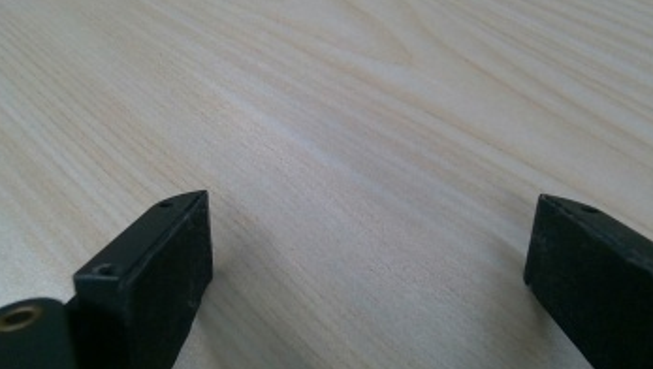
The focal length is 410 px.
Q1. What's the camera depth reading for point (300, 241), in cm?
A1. around 10.8 cm

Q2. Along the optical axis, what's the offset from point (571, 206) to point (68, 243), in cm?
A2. around 2.9 cm

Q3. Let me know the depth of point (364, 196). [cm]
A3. around 11.5 cm

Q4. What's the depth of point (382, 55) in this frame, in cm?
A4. around 14.1 cm

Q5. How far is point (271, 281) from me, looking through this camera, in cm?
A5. around 10.3 cm

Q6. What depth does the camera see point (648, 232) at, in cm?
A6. around 10.9 cm

